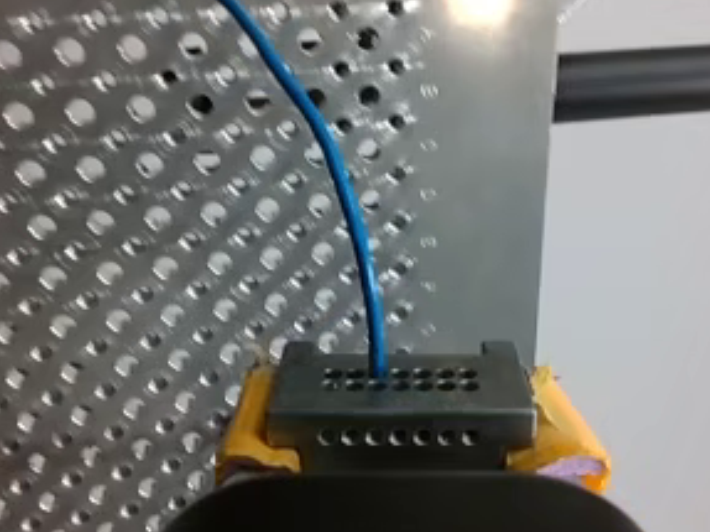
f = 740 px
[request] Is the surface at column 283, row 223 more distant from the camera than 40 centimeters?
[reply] No
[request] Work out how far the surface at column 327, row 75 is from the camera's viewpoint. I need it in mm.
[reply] 270 millimeters or so.
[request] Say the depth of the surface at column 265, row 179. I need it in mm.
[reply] Maybe 280 millimeters.
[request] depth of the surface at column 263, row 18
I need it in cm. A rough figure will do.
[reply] 26 centimeters, roughly.
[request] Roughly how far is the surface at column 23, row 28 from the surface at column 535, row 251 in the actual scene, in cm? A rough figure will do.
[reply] About 20 centimeters.
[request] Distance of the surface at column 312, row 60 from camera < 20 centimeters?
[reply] No
